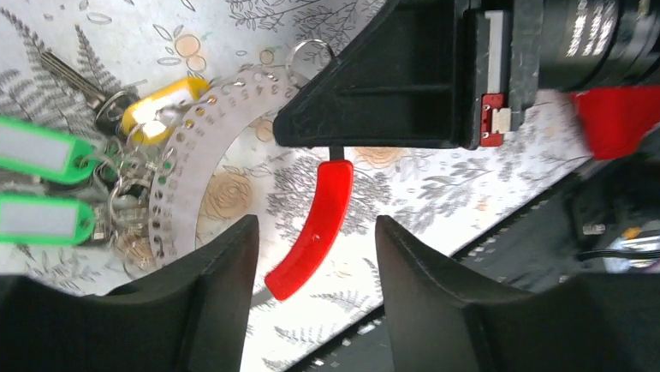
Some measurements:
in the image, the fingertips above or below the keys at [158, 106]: Below.
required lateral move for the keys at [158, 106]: Left.
